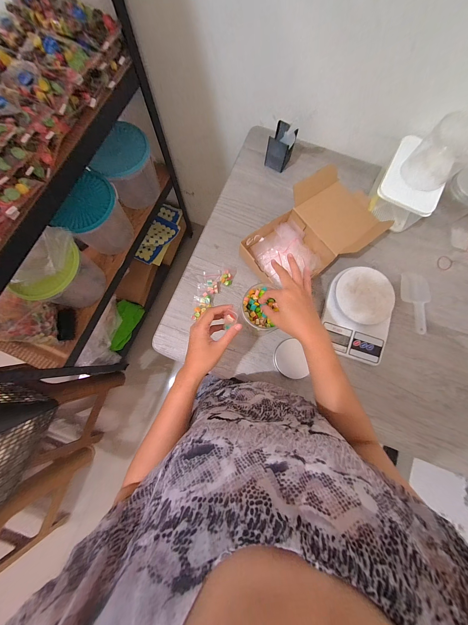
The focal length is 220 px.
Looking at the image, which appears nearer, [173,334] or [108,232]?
[173,334]

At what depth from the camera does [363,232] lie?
0.511 meters

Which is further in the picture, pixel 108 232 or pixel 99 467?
pixel 99 467

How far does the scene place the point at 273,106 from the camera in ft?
1.971

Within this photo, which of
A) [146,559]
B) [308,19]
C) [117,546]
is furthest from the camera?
[308,19]

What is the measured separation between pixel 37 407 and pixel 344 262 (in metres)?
0.991

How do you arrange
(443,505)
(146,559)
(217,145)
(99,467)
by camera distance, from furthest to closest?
(99,467)
(443,505)
(217,145)
(146,559)

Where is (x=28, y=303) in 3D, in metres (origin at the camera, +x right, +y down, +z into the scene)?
(-0.691, -0.029, 0.741)

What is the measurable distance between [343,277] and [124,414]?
135.5 centimetres

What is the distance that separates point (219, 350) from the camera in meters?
0.361

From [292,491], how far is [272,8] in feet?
2.750

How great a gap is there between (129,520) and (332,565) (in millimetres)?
176

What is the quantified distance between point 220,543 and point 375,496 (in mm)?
155

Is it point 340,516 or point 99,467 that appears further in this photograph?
point 99,467

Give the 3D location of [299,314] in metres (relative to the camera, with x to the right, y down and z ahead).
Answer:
(0.103, 0.003, 0.344)

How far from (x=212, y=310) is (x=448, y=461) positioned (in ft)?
2.073

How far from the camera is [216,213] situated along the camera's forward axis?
0.588m

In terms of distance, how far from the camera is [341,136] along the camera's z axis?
607 millimetres

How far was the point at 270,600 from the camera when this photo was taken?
14.6 cm

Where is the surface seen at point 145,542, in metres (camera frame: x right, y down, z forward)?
(-0.068, 0.176, 0.168)

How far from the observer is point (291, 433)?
0.872 ft

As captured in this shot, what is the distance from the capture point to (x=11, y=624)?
16.8 cm

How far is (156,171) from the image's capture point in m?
0.864
